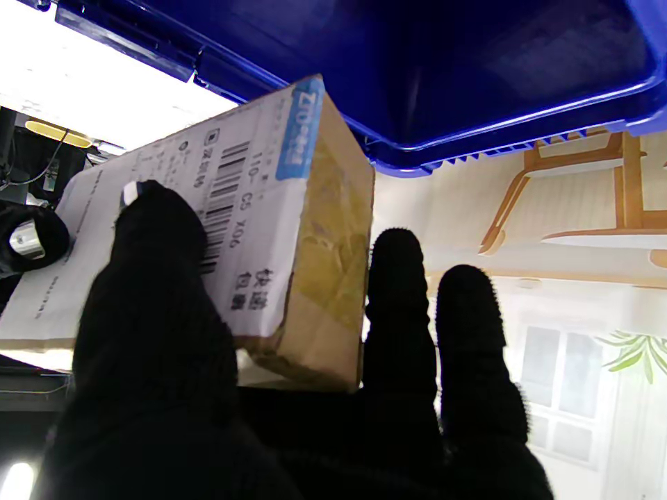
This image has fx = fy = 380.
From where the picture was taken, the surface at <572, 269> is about 50.3 cm away.
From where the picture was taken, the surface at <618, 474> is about 41.7 cm away.
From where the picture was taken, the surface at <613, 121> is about 20.5 cm away.
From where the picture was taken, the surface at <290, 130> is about 10.0 cm away.
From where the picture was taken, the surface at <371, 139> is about 30.0 cm away.
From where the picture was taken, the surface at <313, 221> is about 9.2 cm away.
